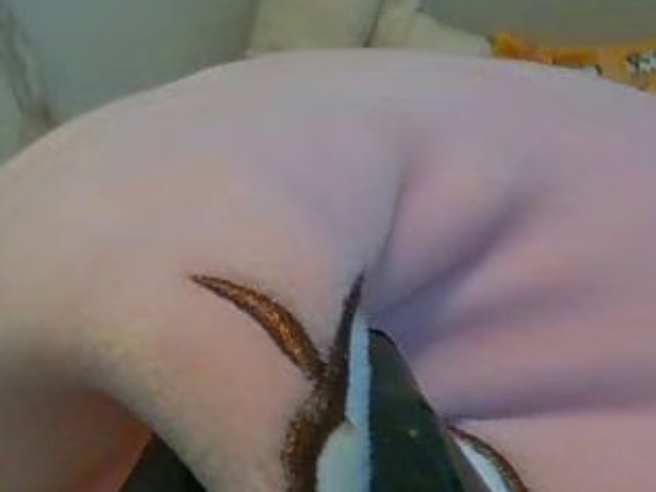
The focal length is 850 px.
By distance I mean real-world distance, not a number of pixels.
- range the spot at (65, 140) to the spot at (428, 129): 5.4 cm
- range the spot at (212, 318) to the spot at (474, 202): 6.0 cm
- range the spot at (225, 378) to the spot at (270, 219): 2.4 cm
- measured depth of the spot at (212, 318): 6.9 cm
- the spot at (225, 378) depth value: 6.5 cm
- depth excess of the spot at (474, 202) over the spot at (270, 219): 3.5 cm
